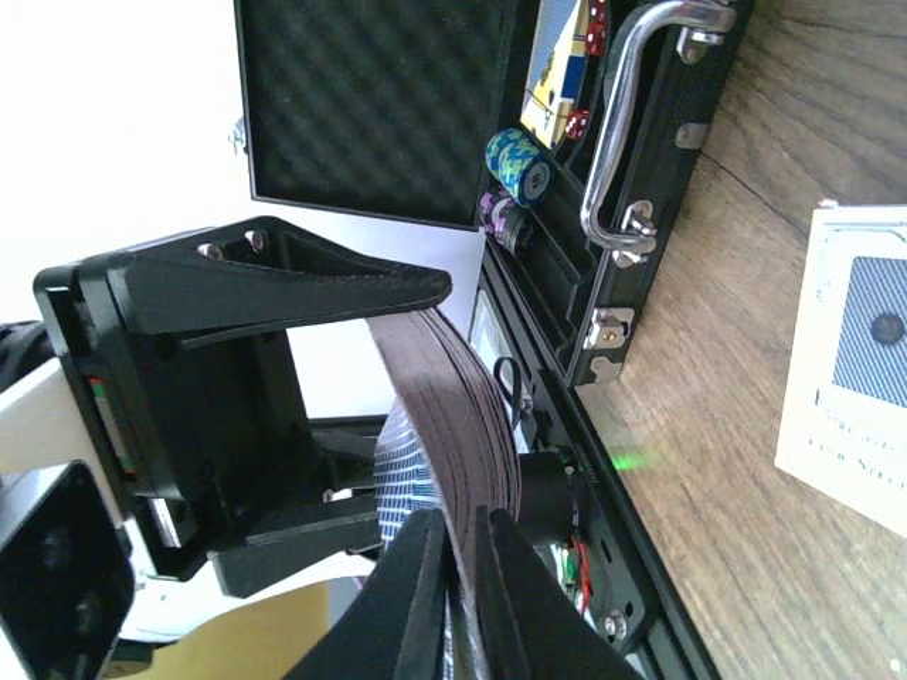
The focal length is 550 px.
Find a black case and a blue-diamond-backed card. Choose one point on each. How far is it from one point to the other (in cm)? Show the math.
Black case: pixel (376, 99), depth ≈ 44.4 cm
Blue-diamond-backed card: pixel (842, 438), depth ≈ 16.7 cm
Gap in the image plane ≈ 28.7 cm
Depth gap = 44.4 − 16.7 = 27.7 cm
Straight-line distance = √(gap in the image plane² + depth gap²) = √(28.7² + 27.7²) = 39.9 cm
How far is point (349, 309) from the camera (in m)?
0.14
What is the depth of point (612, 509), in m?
0.34
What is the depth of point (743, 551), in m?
0.24
